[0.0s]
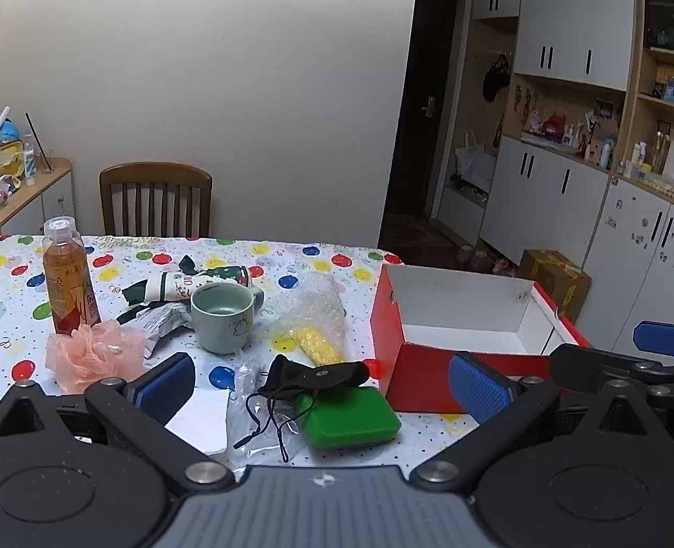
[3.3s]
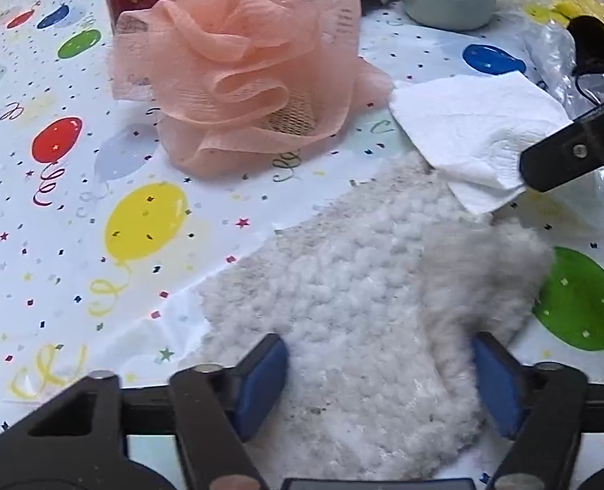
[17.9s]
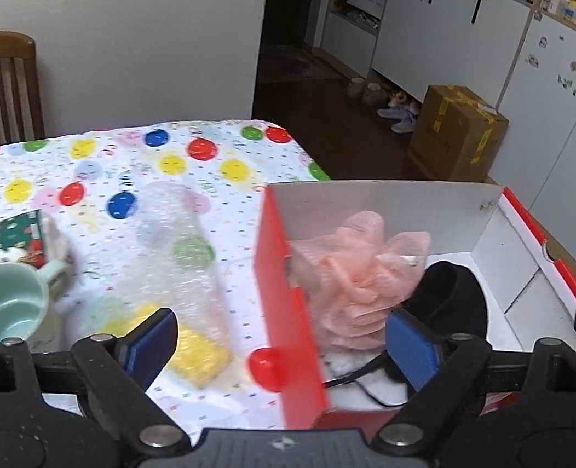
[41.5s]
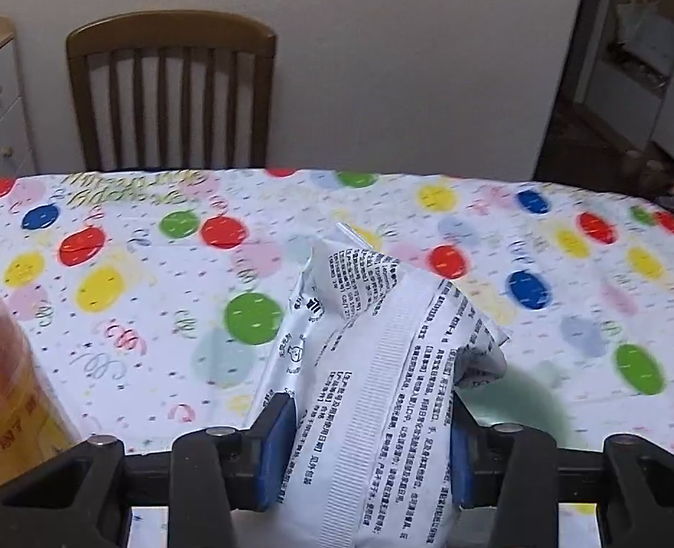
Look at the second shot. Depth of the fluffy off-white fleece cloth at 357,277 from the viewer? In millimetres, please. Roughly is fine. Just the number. 171
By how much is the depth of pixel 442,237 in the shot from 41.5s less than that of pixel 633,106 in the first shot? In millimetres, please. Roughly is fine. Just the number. 1012
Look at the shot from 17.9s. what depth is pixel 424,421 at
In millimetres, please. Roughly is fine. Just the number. 65
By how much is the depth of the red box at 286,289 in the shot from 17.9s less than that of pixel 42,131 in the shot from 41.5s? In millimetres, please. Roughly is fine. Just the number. 791
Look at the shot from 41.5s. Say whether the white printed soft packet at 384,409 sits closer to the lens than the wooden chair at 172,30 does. Yes.
